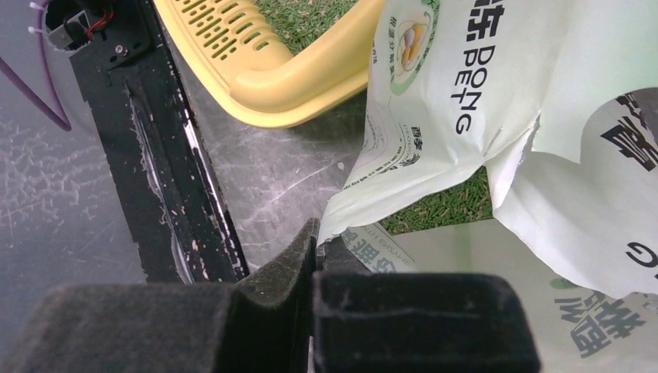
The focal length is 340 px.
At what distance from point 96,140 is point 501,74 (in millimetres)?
456

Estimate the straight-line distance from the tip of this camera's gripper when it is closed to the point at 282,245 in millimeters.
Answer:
216

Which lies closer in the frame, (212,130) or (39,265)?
(212,130)

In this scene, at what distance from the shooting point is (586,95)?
3.51 inches

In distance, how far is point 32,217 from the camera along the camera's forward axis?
420 mm

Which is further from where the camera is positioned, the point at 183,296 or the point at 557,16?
the point at 557,16

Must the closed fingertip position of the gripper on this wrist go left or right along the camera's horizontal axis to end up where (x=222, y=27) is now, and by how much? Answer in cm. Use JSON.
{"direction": "left", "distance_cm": 9.0}

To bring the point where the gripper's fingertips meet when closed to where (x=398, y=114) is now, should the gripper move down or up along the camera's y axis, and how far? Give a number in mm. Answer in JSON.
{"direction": "up", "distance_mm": 54}

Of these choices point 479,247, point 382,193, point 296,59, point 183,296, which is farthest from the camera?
point 479,247

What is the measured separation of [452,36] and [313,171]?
0.24 metres

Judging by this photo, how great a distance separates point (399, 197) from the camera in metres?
0.11

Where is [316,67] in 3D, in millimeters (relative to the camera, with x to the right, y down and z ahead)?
(-13, -86, 249)

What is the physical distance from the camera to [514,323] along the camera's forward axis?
33 millimetres

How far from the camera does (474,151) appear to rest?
109mm

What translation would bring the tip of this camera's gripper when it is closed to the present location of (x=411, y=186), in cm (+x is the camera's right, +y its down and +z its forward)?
(3.1, -1.8, -3.8)

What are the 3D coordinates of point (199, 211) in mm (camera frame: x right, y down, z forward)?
(-151, 30, 376)

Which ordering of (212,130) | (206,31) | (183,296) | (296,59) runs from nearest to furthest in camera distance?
(183,296) < (296,59) < (206,31) < (212,130)

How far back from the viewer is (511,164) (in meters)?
0.10

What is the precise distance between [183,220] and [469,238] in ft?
0.99

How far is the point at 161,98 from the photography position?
1.294 feet

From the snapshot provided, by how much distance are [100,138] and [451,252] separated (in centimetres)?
42.3

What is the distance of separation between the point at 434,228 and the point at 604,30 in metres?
0.25

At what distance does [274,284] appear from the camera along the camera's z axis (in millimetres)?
80

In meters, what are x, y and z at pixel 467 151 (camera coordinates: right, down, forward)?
(0.044, -0.011, 0.112)

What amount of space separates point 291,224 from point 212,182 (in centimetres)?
10.4

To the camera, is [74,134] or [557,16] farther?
[74,134]

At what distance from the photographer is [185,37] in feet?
0.96
